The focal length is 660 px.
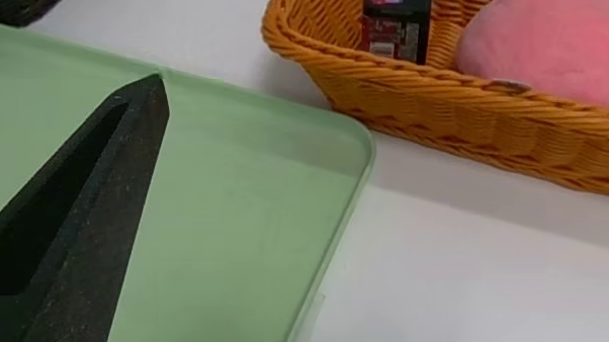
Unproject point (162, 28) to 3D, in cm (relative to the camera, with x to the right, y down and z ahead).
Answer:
(-11.3, -11.5, 53.4)

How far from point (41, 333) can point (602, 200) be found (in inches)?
15.25

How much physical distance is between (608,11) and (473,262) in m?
0.166

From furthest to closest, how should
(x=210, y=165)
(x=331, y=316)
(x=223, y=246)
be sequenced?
(x=210, y=165)
(x=223, y=246)
(x=331, y=316)

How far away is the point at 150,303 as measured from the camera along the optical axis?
0.362 metres

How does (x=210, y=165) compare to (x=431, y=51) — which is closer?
(x=210, y=165)

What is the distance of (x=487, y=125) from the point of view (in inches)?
14.87

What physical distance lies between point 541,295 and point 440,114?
0.117 metres

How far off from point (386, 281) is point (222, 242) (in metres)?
0.097

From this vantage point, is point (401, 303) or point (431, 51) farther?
point (431, 51)

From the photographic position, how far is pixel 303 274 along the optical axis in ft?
1.214

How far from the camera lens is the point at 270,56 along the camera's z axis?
50.4 centimetres

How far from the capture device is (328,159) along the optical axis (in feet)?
1.396

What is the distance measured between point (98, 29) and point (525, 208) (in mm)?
358

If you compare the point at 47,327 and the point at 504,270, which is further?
the point at 504,270

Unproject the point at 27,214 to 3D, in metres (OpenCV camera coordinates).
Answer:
(-0.037, 0.006, 0.092)

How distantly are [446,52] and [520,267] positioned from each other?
181 millimetres

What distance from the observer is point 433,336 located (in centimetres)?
34.4

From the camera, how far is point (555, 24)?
1.181ft

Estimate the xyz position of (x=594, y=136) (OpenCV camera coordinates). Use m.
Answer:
(0.152, -0.018, 0.333)

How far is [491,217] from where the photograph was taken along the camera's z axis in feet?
1.296

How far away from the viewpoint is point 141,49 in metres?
0.516

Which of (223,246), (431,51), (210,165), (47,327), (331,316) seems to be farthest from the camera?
(431,51)
